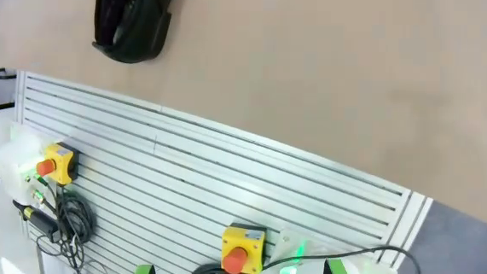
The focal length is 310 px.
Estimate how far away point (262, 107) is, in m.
0.384
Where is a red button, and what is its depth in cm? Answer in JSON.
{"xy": [234, 260], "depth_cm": 51.9}
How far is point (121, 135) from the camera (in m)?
0.636
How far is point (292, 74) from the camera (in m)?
0.357
